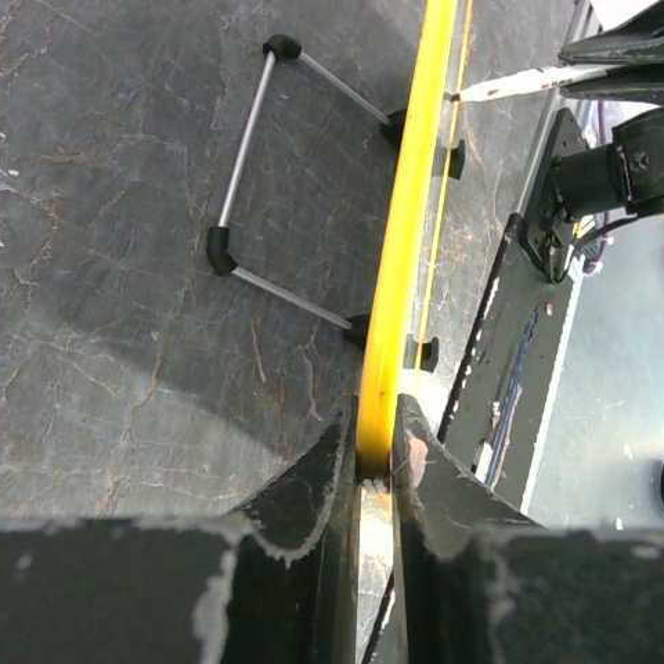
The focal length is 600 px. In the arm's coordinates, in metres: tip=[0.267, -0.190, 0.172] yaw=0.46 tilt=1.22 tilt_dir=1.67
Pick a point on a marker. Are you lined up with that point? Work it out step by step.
Marker: at (538, 79)
Where the gripper would land if lowered straight down: (116, 426)
Gap right in the picture ≈ 0.125 m
Gap up in the picture ≈ 0.158 m
Picture right, in the arm's axes = (cos(yaw), sin(yaw)) = (cos(0.46), sin(0.46)) = (0.896, 0.444)
Picture up, in the arm's axes = (-sin(yaw), cos(yaw)) = (-0.444, 0.896)
Move = gap right × picture right + gap up × picture up = 0.125 × (0.896, 0.444) + 0.158 × (-0.444, 0.896) = (0.042, 0.197) m
Goal = tip + move = (0.267, -0.190) + (0.042, 0.197) = (0.309, 0.007) m
Distance to move = √(0.042² + 0.197²) = 0.201 m
Lined up (within 0.02 m)? 0.201 ≥ 0.02, so no
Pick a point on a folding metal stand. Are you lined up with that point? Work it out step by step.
Folding metal stand: at (281, 47)
Where the gripper would land if lowered straight down: (116, 426)
Gap right in the picture ≈ 0.076 m
Gap up in the picture ≈ 0.223 m
Picture right, in the arm's axes = (cos(yaw), sin(yaw)) = (cos(0.46), sin(0.46)) = (0.896, 0.444)
Picture up, in the arm's axes = (-sin(yaw), cos(yaw)) = (-0.444, 0.896)
Move = gap right × picture right + gap up × picture up = 0.076 × (0.896, 0.444) + 0.223 × (-0.444, 0.896) = (-0.031, 0.234) m
Goal = tip + move = (0.267, -0.190) + (-0.031, 0.234) = (0.236, 0.044) m
Distance to move = √((-0.031)² + 0.234²) = 0.236 m
Lined up (within 0.02 m)? 0.236 ≥ 0.02, so no
